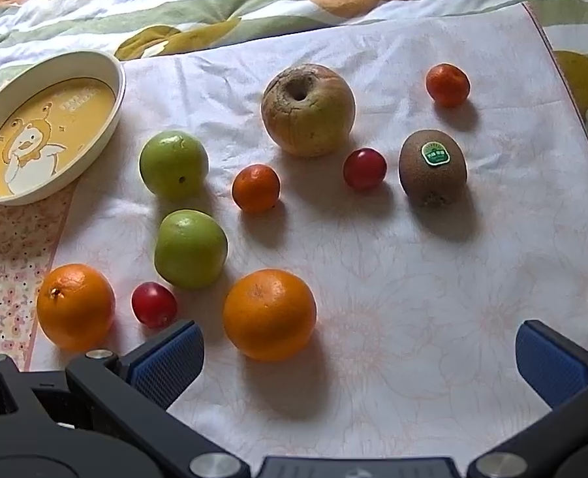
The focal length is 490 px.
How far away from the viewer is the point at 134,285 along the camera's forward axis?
354mm

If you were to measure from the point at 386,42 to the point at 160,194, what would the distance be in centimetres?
26.8

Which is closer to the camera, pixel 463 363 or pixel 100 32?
pixel 463 363

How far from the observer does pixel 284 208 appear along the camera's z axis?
369 millimetres

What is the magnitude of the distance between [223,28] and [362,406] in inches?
27.35

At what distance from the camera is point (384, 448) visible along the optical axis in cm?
27.1

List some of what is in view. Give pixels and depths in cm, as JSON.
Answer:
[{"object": "cloth", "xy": [416, 279], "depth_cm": 32.6}]

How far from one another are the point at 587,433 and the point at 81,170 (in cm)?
42.3

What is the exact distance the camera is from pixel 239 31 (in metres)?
0.77

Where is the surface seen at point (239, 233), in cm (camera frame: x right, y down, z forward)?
(-4.1, -0.4, 36.4)

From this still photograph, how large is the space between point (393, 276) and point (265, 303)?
97 millimetres

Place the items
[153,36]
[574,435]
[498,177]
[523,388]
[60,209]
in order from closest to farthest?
[574,435], [523,388], [498,177], [60,209], [153,36]

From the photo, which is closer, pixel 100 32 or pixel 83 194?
pixel 83 194

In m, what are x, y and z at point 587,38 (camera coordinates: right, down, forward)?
(0.466, -0.324, 0.632)

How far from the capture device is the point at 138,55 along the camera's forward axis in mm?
787

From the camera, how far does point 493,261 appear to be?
32.2 cm

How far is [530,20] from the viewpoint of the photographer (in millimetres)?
440

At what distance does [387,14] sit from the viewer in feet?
2.57
